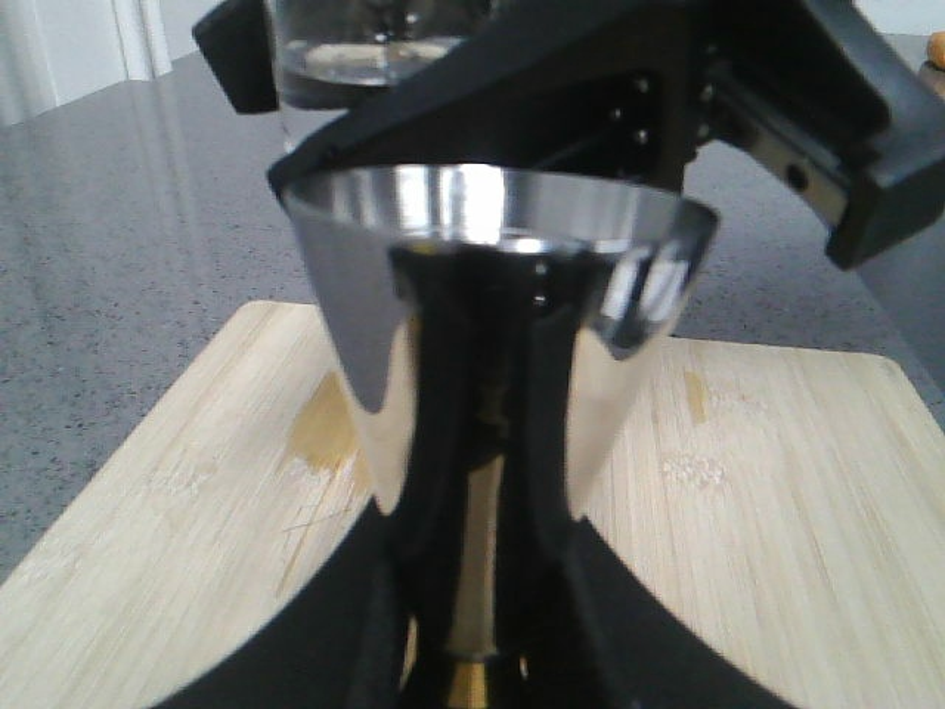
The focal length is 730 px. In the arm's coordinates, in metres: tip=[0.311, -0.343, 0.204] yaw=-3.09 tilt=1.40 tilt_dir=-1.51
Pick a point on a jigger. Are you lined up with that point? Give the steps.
Jigger: at (496, 302)
Going straight down, the gripper lands: below the image
Error right in the image ≈ 0.003 m
Error up in the image ≈ -0.032 m (as if seen from straight overhead; perspective puts the point's pixel above the landing spot)
Image right, in the arm's axes = (cos(yaw), sin(yaw)) = (cos(-3.09), sin(-3.09)) = (-0.999, -0.052)
Image up, in the arm's axes = (-sin(yaw), cos(yaw)) = (0.052, -0.999)
Move = error right × image right + error up × image up = 0.003 × (-0.999, -0.052) + (-0.032) × (0.052, -0.999) = (-0.005, 0.032) m
New position = tip + move = (0.311, -0.343) + (-0.005, 0.032) = (0.306, -0.311) m
Distance to move = √((-0.005)² + 0.032²) = 0.032 m
Lined up (within 0.02 m)? 0.032 ≥ 0.02, so no
